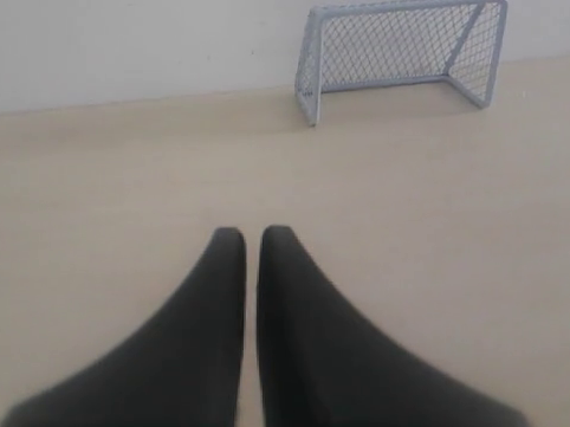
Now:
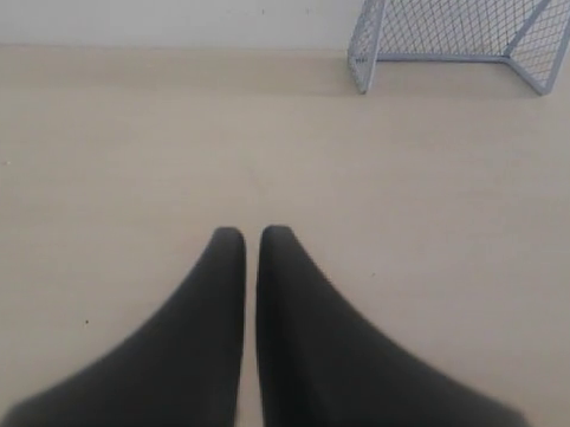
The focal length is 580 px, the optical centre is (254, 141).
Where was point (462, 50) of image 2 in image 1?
[403, 73]
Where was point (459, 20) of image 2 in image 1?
[396, 46]
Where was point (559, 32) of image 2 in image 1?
[490, 47]
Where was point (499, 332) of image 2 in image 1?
[464, 347]
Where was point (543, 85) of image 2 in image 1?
[482, 99]
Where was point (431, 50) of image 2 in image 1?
[374, 77]
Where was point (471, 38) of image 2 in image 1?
[410, 61]
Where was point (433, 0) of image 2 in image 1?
[368, 30]
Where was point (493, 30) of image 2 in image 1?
[429, 51]
